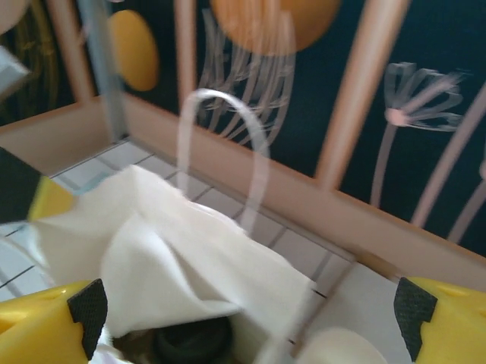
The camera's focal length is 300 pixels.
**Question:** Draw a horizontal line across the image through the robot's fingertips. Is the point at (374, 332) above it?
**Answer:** no

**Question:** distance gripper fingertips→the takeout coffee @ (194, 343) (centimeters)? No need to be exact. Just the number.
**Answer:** 25

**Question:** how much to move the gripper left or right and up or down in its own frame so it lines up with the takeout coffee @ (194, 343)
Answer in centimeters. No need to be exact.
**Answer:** left by 5, then down by 21

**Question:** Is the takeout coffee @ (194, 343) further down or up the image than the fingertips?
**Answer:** down

